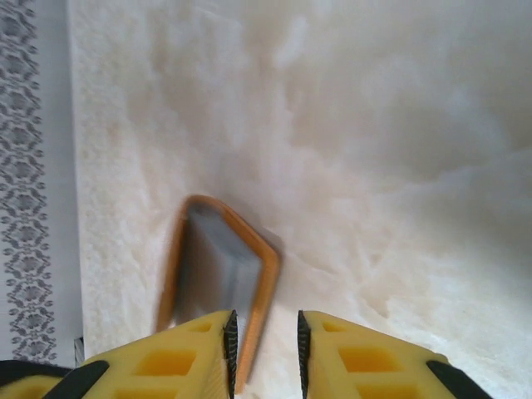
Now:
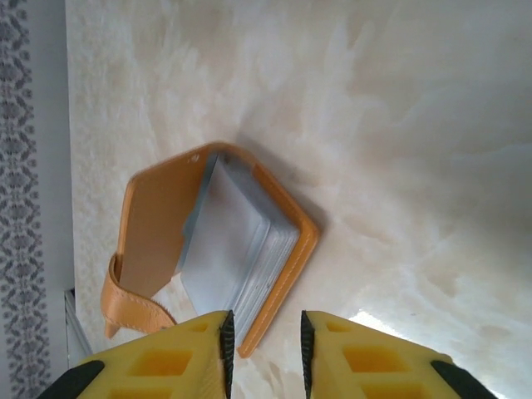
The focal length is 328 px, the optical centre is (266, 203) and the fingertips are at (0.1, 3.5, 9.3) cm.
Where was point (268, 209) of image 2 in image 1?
[235, 247]
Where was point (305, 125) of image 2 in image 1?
[262, 173]
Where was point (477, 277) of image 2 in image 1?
[403, 299]
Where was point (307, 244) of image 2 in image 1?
[269, 277]
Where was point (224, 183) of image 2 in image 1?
[199, 232]
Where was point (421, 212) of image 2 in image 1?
[355, 245]
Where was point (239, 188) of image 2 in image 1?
[212, 234]
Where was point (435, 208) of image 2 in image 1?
[365, 240]
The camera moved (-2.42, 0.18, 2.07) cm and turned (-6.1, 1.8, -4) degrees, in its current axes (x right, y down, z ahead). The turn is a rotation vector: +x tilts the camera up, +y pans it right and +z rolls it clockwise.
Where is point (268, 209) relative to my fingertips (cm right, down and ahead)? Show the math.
Same point in image 1: (235, 247)
Lens distortion: small
Without the rotation = (235, 247) rotated by (6.1, -1.8, 4) degrees = (223, 209)
Shift in x = 223 - 268 = -45 px
Pixels from centre = 223 - 266 = -43 px
Depth = (focal length * move right - pixels from centre * move ahead) / shift = (328 * (-2.42) - (-43) * 2.07) / (-45) = (-793.76 - (-89.01)) / (-45) = -704.75 / (-45) = 15.7 cm
Right of the camera = (x - centre x) * depth / focal length = (268 - 266) * 15.7 / 328 = 0.1 cm
Down from the camera = (y - centre y) * depth / focal length = (209 - 203) * 15.7 / 328 = 0.3 cm
From the fingertips = (right, down, depth) - fingertips = (0.1, 0.3, 15.7) - (0.1, 3.5, 9.3) = (0.0, -3.2, 6.4) cm
If I closed now, would that point be between the fingertips? no
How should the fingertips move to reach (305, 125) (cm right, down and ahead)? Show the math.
Same point in image 1: (262, 173)
Lens distortion: small
Without the rotation = (262, 173) rotated by (6.1, -1.8, 4) degrees = (255, 137)
Shift in x = 255 - 305 = -50 px
Pixels from centre = 255 - 266 = -11 px
Depth = (focal length * move right - pixels from centre * move ahead) / shift = (328 * (-2.42) - (-11) * 2.07) / (-50) = (-793.76 - (-22.77)) / (-50) = -770.99 / (-50) = 15.4 cm
Right of the camera = (x - centre x) * depth / focal length = (305 - 266) * 15.4 / 328 = 1.8 cm
Down from the camera = (y - centre y) * depth / focal length = (125 - 203) * 15.4 / 328 = -3.7 cm
From the fingertips = (right, down, depth) - fingertips = (1.8, -3.7, 15.4) - (0.1, 3.5, 9.3) = (1.7, -7.2, 6.1) cm
If I closed now, would that point be between the fingertips? no
